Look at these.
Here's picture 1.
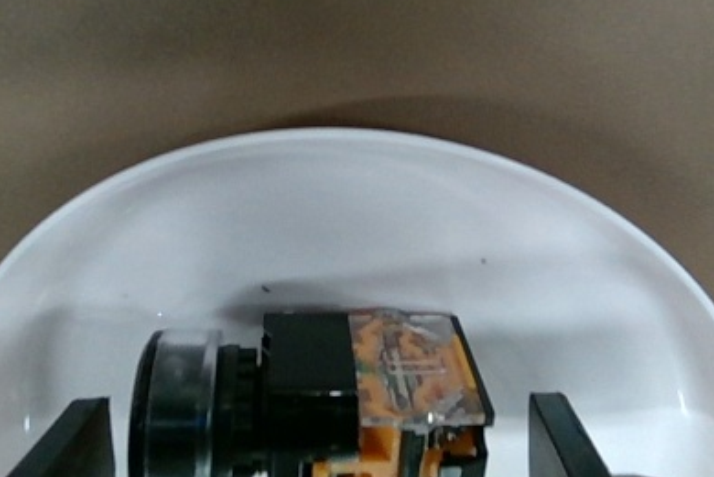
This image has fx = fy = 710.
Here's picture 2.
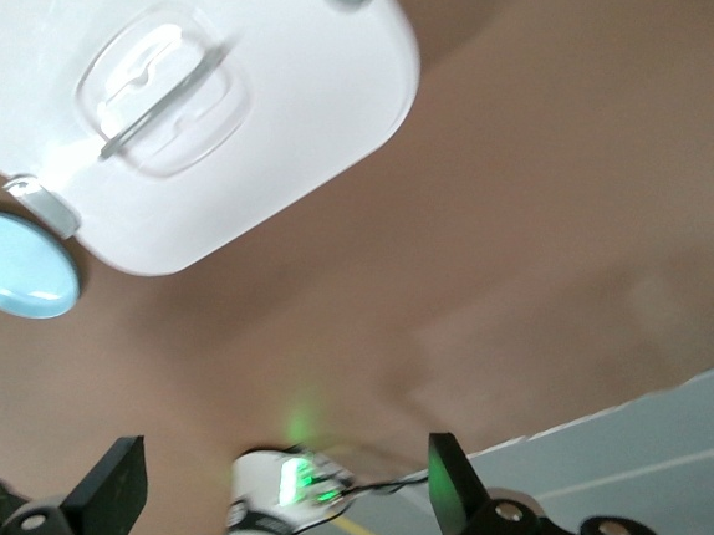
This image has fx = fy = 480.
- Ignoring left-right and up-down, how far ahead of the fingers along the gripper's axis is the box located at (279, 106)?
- around 19.8 cm
